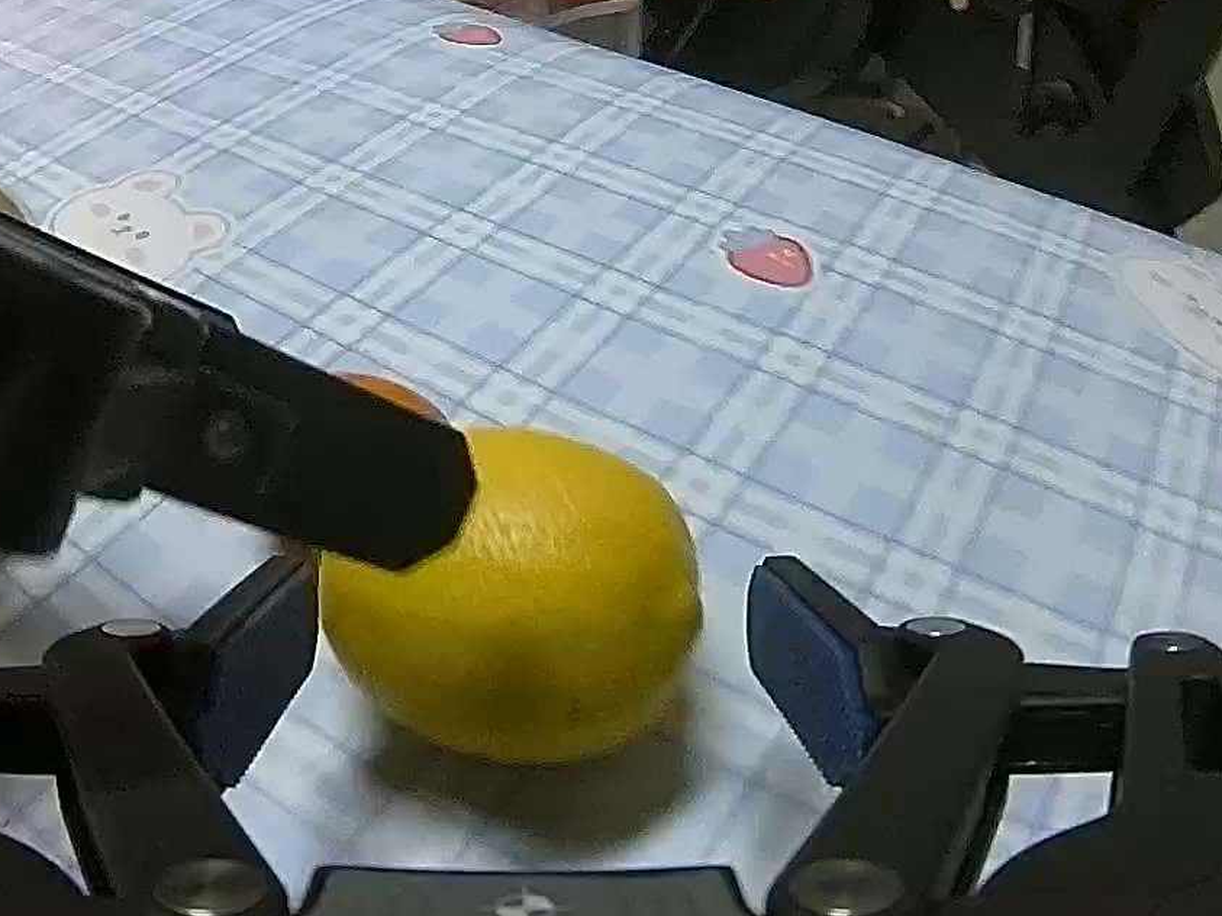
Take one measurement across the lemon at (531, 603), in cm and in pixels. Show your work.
True size ≈ 5.7 cm
Edges: (396, 725), (662, 486)
Size in pixels = √((662 - 396)² + (725 - 486)²) = 358 px
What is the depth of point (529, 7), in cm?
114.2
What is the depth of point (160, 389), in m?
0.09
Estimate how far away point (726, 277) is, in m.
0.29
